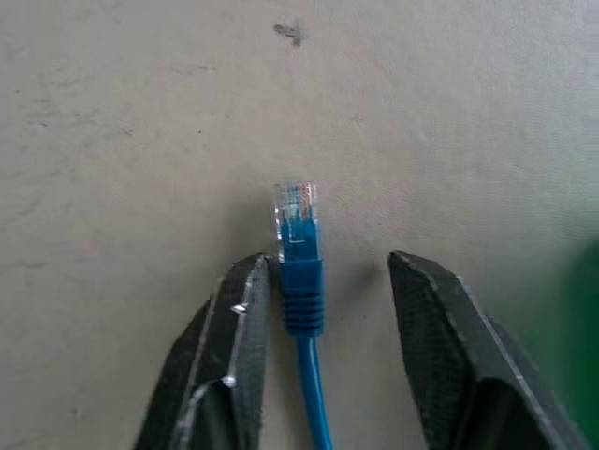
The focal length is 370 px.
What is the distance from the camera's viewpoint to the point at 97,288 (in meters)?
0.10

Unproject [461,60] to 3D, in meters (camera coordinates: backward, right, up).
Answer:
(-0.112, 0.051, 0.050)

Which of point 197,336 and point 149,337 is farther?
point 149,337

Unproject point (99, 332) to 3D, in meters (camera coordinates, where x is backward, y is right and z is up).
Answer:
(-0.103, -0.055, -0.030)

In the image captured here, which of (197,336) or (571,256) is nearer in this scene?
(197,336)

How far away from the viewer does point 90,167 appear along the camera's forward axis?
105mm

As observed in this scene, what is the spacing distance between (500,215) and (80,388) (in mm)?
132

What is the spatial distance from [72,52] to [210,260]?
0.235 feet

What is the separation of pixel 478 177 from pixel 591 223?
0.126 feet

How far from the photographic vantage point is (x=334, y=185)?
108 millimetres

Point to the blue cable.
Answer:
(301, 282)

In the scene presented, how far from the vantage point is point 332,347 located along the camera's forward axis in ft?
0.34

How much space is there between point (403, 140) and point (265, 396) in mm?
84

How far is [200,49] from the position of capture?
10.8 cm

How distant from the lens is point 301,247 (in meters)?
0.10

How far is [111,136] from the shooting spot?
0.10 meters

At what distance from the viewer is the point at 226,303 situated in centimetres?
7.1
